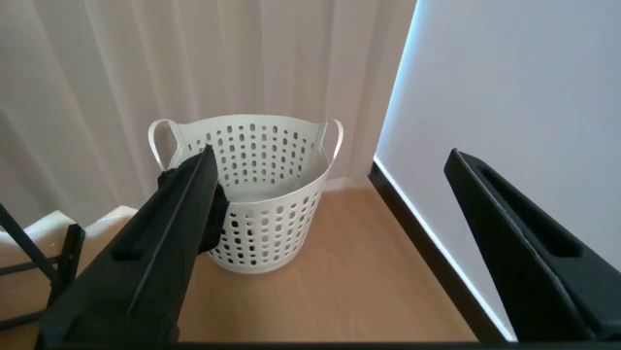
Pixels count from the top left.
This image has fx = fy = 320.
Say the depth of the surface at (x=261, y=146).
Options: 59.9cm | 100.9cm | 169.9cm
100.9cm
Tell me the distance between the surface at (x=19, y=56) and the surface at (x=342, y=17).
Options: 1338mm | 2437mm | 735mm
735mm
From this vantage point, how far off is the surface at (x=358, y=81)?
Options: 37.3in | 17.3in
37.3in
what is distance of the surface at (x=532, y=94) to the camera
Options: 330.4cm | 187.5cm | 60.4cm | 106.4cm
60.4cm
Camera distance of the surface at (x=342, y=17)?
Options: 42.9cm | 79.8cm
79.8cm
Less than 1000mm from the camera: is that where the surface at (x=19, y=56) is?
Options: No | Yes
Yes
